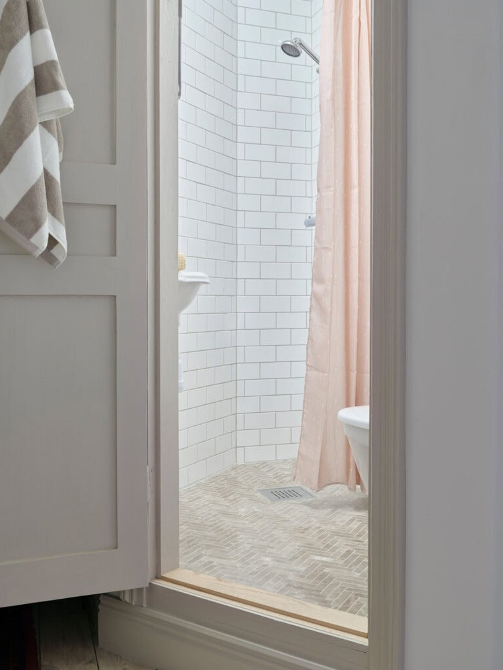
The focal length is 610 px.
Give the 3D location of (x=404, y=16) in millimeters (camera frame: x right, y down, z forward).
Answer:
(252, -526, 1014)

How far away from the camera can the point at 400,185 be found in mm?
1035

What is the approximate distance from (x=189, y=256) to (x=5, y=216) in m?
1.60

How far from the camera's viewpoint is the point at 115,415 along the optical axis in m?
1.48

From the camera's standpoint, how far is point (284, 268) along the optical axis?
11.0 ft

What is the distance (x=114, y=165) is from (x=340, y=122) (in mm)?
1396

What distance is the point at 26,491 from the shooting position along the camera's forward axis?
142cm

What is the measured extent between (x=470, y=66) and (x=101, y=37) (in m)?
0.95

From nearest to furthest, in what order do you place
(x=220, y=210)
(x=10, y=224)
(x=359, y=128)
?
1. (x=10, y=224)
2. (x=359, y=128)
3. (x=220, y=210)

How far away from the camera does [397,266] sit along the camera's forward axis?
1042 mm

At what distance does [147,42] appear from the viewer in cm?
153

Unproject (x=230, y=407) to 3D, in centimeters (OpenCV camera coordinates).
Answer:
(-11, 38, 324)

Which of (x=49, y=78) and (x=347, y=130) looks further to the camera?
(x=347, y=130)

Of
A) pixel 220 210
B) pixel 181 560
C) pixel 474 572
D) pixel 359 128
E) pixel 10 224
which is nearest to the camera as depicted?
pixel 474 572

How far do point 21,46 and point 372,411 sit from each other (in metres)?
1.04

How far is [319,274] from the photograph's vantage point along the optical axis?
103 inches

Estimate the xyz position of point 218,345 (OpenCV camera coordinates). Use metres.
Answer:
(-0.17, 0.06, 3.14)

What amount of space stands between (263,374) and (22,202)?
216 centimetres

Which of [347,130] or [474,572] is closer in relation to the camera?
[474,572]

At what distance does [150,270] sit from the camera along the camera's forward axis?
1566mm

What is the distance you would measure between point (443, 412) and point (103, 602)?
114 cm

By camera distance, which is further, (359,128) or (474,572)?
(359,128)

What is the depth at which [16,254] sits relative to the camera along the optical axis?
4.56ft
